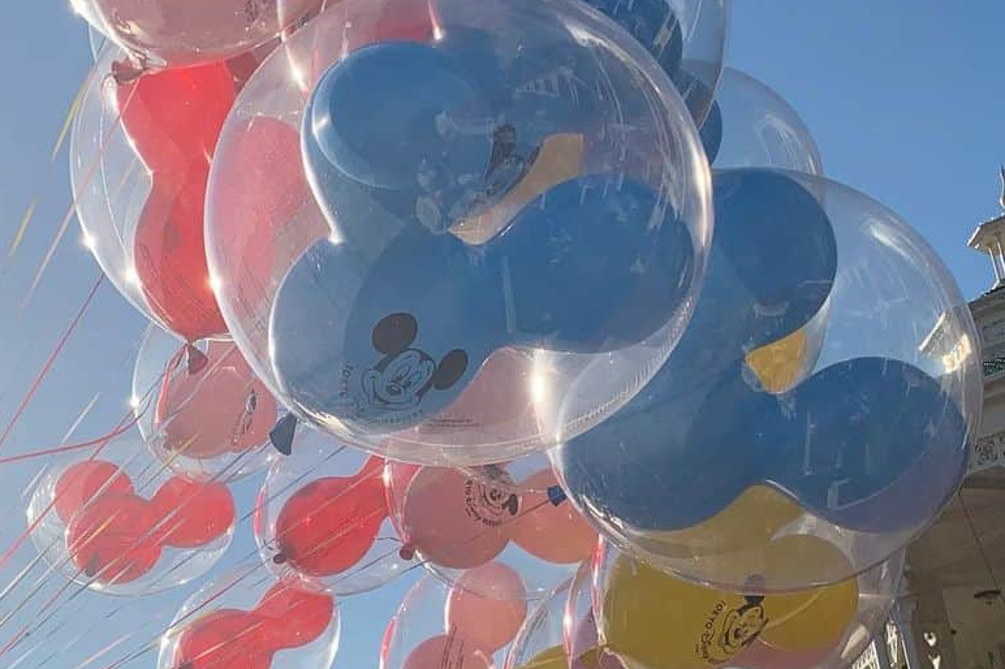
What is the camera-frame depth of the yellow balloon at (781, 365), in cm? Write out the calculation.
Edges: (749, 373), (817, 342)
Real span across the line of sight ~ 19.7 cm
Span in the image = sqrt((817 - 749)**2 + (373 - 342)**2) = 75 px
Focal length ~ 1360 px
Distance from the camera = focal length * real span / span in the image = 1360 * 19.7 / 75 = 357.2 cm
